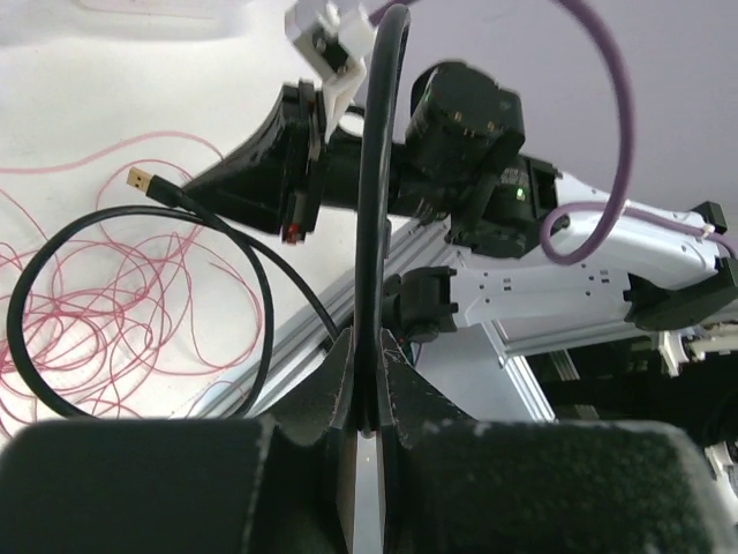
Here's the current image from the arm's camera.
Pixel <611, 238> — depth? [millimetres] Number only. 385
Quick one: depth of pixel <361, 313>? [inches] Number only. 4.4
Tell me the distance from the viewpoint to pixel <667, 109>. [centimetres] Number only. 62.1
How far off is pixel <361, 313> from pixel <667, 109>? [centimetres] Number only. 70.2
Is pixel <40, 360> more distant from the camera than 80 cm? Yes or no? no
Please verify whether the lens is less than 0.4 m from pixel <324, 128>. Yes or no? yes
